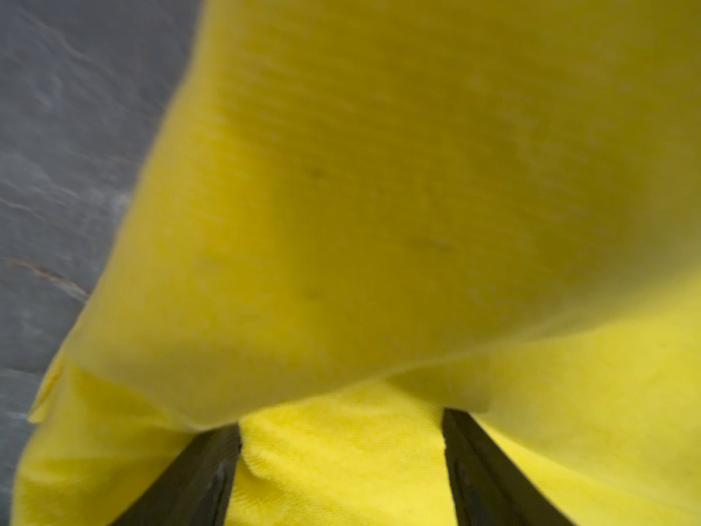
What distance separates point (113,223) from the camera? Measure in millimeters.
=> approx. 74mm
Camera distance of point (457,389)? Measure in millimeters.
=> approx. 99mm
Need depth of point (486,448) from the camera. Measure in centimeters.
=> approx. 7.8cm
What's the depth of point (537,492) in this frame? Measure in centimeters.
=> approx. 6.6cm
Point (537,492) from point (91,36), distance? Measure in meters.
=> approx. 0.131m
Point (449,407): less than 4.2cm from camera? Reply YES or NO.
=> NO
